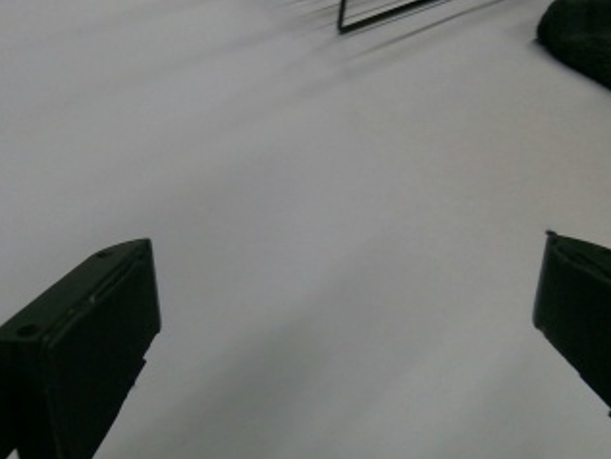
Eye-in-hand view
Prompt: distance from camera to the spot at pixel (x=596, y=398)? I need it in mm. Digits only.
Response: 152

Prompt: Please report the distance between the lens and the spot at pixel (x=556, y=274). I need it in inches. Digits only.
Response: 3.3

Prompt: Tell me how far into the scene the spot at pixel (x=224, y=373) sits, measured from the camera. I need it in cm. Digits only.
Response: 14.5

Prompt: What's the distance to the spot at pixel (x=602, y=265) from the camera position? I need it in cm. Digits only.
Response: 7.7

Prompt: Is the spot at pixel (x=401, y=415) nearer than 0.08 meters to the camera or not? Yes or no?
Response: no

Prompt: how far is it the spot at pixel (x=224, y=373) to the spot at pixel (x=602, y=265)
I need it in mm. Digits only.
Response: 116

